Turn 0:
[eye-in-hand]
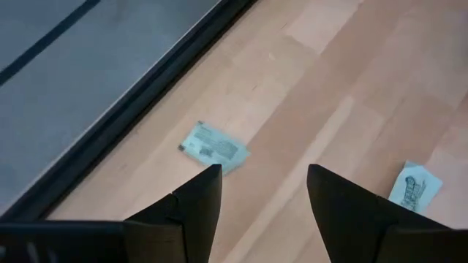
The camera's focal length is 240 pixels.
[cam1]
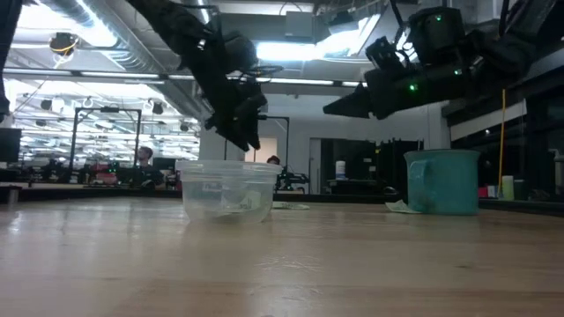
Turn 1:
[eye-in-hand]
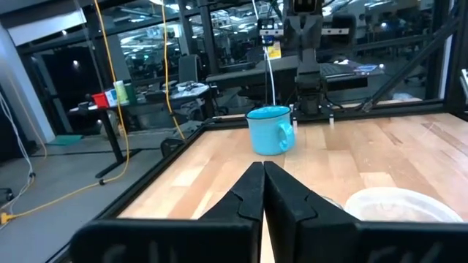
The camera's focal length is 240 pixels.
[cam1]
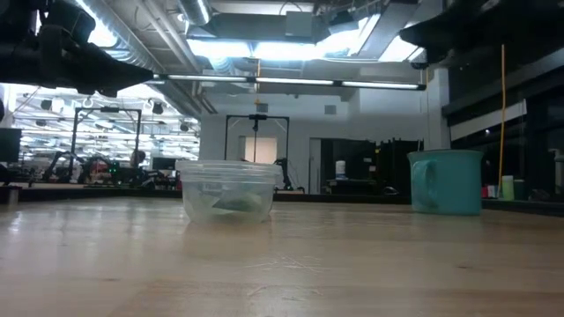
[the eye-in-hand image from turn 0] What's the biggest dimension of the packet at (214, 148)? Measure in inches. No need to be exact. approx. 2 in
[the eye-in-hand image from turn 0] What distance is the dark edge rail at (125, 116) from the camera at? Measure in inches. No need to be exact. approx. 9 in
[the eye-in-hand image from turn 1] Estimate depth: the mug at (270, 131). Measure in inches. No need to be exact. approx. 21 in
